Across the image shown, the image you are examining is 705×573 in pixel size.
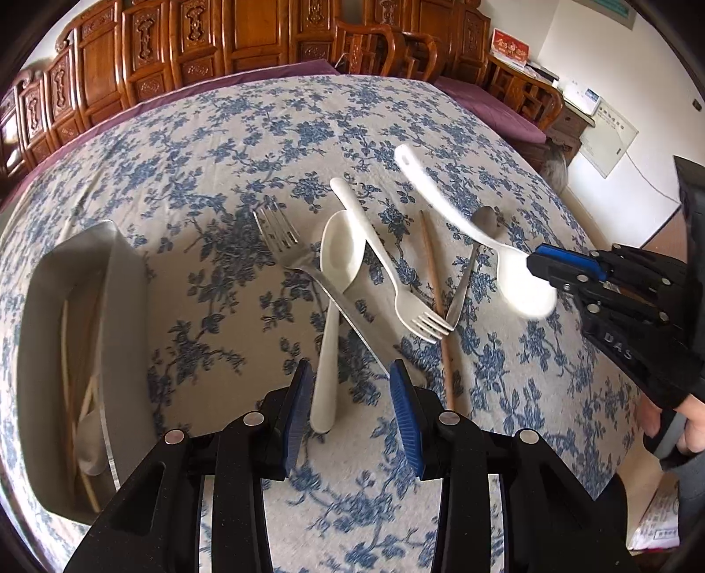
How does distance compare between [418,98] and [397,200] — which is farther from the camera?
[418,98]

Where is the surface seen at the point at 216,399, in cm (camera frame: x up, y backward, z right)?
(-6.2, -14.8, -8.6)

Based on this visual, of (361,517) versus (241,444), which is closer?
(241,444)

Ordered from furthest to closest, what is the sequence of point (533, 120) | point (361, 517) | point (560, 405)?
point (533, 120) > point (560, 405) > point (361, 517)

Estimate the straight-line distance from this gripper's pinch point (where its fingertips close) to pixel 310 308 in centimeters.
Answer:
6.8

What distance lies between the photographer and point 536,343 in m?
0.194

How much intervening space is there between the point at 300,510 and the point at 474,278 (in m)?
0.218

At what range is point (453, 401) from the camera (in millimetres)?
164

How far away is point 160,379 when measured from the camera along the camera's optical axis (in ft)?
0.478

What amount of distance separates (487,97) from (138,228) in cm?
132.7

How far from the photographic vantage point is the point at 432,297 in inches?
7.95

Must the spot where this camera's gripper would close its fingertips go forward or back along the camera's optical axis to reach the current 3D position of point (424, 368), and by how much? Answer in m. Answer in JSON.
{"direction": "forward", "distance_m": 0.045}

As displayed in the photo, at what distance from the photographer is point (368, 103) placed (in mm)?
364

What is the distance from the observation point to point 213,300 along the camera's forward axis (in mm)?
178

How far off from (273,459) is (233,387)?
0.335 ft

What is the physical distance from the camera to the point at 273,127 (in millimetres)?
296

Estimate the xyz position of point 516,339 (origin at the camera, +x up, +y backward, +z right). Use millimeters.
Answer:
(-32, -194, 136)

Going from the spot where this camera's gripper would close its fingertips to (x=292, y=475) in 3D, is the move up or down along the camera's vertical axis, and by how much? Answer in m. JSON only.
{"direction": "down", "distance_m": 0.069}

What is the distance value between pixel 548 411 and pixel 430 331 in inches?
5.10

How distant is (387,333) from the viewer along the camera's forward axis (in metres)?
0.183

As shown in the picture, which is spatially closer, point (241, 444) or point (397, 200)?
point (241, 444)

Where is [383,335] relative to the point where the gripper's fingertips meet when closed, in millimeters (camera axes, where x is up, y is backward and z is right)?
(11, -52, 21)

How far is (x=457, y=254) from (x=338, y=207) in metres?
0.114

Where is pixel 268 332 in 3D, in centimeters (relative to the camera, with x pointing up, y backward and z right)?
(-2.1, -17.3, -5.6)

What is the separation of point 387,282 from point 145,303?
0.630ft

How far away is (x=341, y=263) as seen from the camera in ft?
0.658

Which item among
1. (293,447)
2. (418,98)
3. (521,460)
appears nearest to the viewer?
(521,460)
